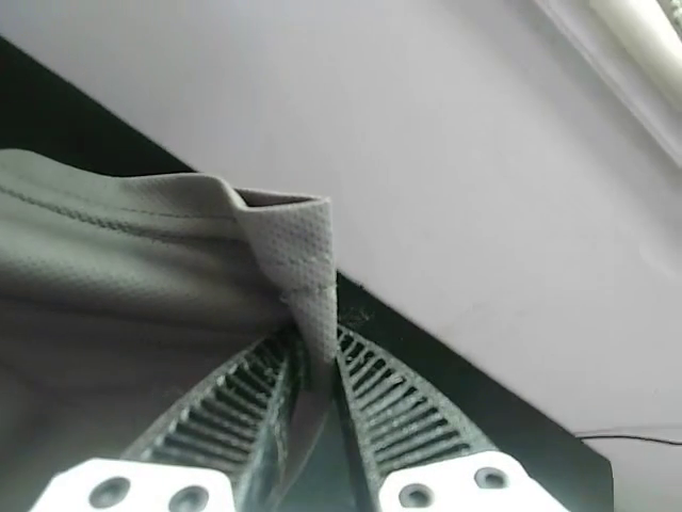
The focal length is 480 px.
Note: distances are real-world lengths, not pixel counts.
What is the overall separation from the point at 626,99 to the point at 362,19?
226mm

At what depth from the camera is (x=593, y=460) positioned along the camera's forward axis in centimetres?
52.8

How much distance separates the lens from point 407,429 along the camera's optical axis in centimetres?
9.1

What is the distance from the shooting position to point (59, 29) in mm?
334

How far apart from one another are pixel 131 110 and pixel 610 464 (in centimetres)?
60.1

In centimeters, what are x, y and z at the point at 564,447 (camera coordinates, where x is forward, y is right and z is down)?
(50.9, 23.9, 20.7)

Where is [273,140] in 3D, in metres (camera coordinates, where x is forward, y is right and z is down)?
(0.379, -0.050, -0.086)

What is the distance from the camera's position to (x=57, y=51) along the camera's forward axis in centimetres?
33.6

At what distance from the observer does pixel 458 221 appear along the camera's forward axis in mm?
427

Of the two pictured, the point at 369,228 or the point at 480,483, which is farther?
the point at 369,228

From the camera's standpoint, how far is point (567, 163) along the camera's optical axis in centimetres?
41.8

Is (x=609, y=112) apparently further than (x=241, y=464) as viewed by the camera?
Yes

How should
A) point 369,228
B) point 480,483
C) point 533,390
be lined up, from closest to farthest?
point 480,483, point 369,228, point 533,390

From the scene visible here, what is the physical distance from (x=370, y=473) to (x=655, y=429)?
629 mm

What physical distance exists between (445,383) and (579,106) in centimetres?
26.4

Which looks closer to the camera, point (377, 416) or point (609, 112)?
point (377, 416)

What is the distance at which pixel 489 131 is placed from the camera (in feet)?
1.31

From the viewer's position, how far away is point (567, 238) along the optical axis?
447 mm

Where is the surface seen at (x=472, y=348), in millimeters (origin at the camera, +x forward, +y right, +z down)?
(477, 134, 96)

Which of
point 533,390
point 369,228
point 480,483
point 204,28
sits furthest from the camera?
point 533,390

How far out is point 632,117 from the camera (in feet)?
1.33

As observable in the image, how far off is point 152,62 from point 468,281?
1.045ft

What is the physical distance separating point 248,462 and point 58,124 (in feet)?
1.04
